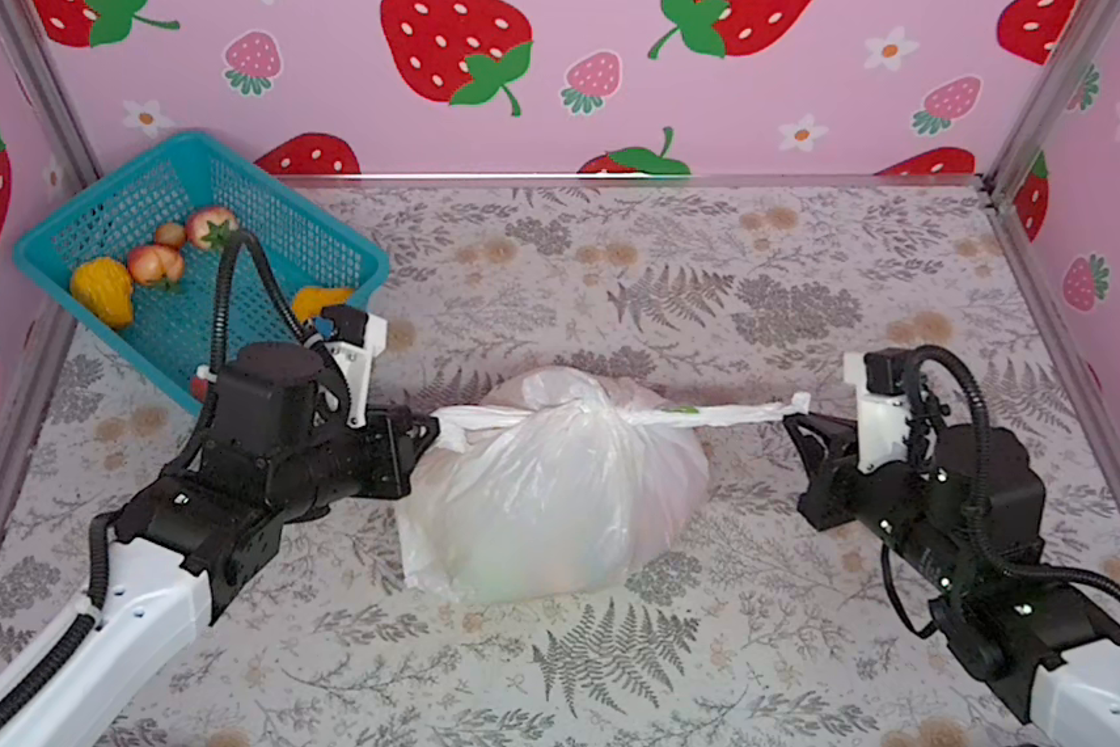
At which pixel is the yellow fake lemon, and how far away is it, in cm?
(105, 285), 106.7 cm
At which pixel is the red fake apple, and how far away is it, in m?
(165, 268), 1.097 m
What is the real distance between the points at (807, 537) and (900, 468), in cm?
23.7
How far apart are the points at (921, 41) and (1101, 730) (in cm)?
80.6
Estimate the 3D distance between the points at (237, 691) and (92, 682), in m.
0.397
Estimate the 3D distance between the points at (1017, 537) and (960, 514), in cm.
3.5
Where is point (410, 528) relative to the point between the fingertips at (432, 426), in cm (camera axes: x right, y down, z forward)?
-2.3, 9.7, 4.0
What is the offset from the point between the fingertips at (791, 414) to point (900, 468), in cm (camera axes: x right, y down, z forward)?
5.0, 2.5, -10.6
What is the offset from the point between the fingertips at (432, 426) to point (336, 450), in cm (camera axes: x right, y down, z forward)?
-6.2, -0.1, -11.5
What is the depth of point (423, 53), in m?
1.127
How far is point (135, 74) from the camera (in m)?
1.135
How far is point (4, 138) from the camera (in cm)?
106.2
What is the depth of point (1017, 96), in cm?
117.6
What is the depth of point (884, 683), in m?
0.850
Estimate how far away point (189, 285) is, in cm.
112.6
